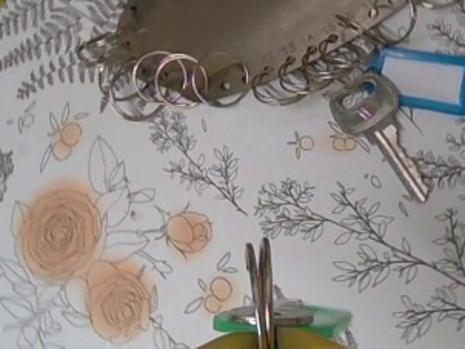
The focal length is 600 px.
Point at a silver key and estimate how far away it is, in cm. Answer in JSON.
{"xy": [367, 103], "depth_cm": 23.0}
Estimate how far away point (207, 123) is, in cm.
24.9
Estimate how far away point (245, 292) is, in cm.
22.3
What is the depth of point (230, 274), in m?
0.226
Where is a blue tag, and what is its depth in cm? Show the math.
Position in the image: (445, 83)
Edge pixels: (428, 109), (435, 53)
Size in pixels = sqrt((435 - 428)**2 + (109 - 53)**2) = 56 px
True size ~ 2.2 cm
Depth = focal length * true size / size in pixels = 600 * 2.2 / 56 = 23.6 cm
